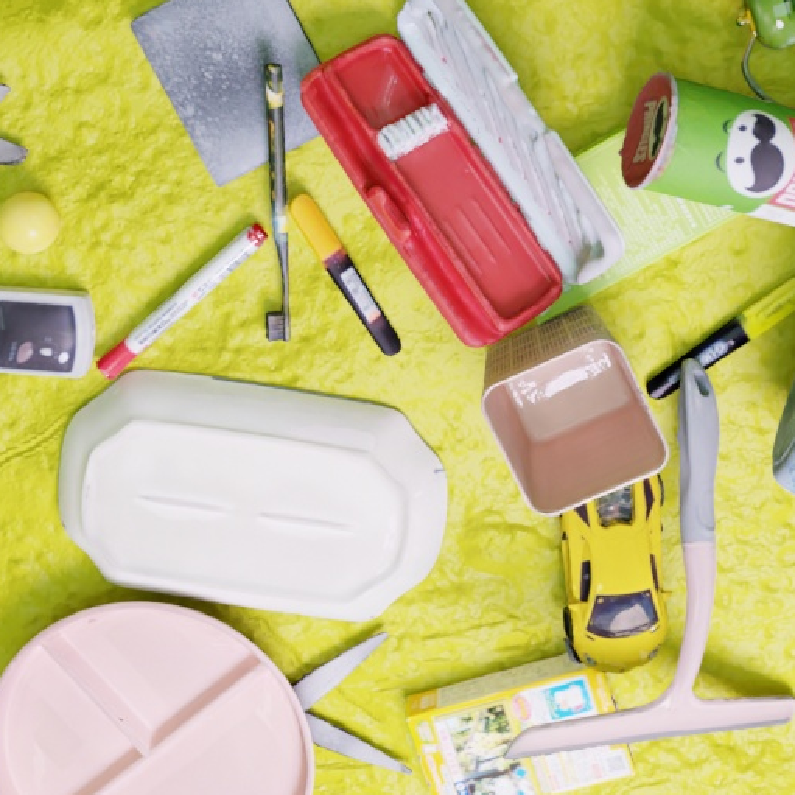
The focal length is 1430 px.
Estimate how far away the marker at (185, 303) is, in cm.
93.5
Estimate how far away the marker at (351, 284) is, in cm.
92.5
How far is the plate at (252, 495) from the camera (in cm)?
95.4
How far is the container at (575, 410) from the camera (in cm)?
88.4
